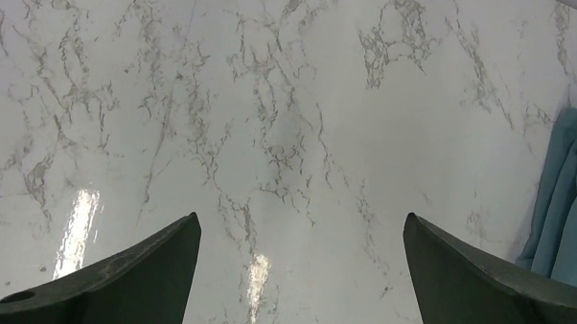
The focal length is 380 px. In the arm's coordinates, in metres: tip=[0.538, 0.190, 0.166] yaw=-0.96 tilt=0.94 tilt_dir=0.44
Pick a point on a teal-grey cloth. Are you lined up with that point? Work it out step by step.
Teal-grey cloth: at (576, 187)
Spot straight below the gripper: (258, 209)
Error right in the image ~ 0.274 m
Error up in the image ~ 0.016 m
Image right, in the arm's axes = (cos(yaw), sin(yaw)) = (cos(-0.96), sin(-0.96)) = (0.574, -0.819)
Image up, in the arm's axes = (-sin(yaw), cos(yaw)) = (0.819, 0.574)
Move = error right * image right + error up * image up = 0.274 * (0.574, -0.819) + 0.016 * (0.819, 0.574) = (0.170, -0.215) m
New position = tip + move = (0.538, 0.190) + (0.170, -0.215) = (0.708, -0.025) m
Length of the move = sqrt(0.170**2 + (-0.215)**2) = 0.274 m
Lined up (within 0.02 m)? 0.274 >= 0.02, so no
